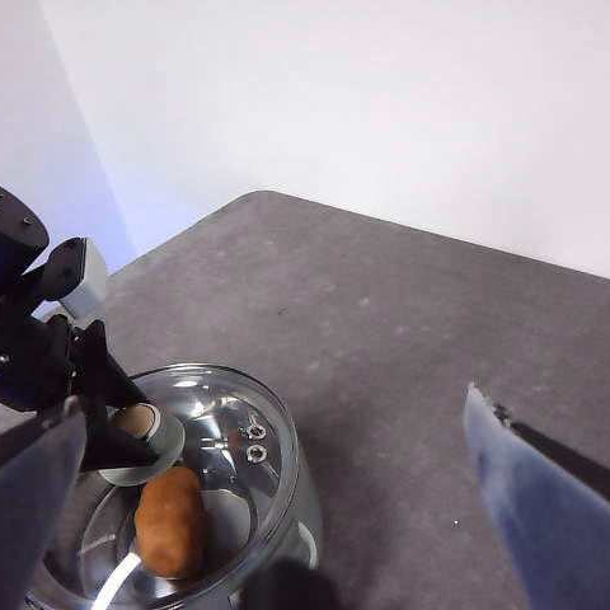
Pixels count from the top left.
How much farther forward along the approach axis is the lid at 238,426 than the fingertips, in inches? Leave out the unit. 13.4
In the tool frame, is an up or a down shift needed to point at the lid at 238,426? down
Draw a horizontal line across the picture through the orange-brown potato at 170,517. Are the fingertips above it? yes
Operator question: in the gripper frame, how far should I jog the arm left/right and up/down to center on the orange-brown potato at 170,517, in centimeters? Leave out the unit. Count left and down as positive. (8.6, 25.6)
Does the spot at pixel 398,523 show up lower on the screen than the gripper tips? yes
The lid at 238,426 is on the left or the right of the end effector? left
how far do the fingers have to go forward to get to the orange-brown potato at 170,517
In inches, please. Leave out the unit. 10.0
